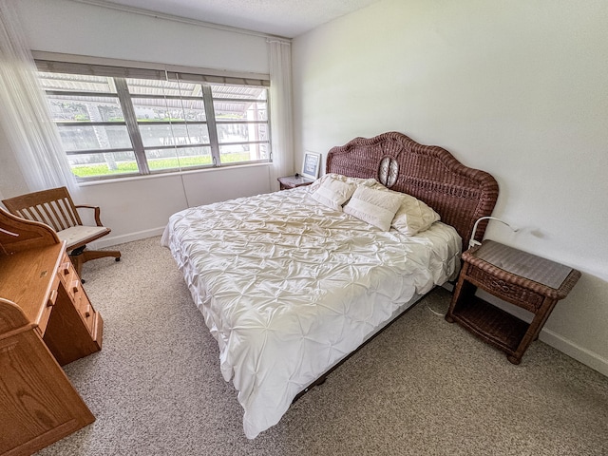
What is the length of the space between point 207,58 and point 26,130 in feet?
6.57

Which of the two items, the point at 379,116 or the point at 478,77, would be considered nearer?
the point at 478,77

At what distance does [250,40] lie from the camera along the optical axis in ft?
10.6

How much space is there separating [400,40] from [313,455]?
121 inches

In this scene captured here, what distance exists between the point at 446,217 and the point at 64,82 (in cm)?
403

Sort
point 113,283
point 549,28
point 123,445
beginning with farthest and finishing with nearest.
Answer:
point 113,283 → point 549,28 → point 123,445

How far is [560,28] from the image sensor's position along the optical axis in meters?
1.41

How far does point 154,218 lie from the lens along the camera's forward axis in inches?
129

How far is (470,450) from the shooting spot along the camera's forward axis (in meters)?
1.18

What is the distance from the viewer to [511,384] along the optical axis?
149cm

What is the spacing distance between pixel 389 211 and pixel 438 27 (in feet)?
4.88

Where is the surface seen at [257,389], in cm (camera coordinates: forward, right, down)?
(104, -20, 69)

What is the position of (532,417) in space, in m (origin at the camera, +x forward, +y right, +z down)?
(1.32, 1.24, 1.03)

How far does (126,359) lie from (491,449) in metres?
2.16

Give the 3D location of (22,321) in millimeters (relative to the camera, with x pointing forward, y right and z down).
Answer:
(975, -1125, 374)

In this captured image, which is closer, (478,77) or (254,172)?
(478,77)

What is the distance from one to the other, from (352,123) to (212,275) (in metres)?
2.38

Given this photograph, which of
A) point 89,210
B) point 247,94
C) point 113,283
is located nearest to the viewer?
point 113,283

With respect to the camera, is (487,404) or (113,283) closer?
(487,404)

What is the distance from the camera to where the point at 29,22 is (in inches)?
86.7

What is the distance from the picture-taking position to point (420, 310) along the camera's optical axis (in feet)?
6.77

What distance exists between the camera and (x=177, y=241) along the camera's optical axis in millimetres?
2006

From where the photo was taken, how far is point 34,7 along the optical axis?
7.18ft
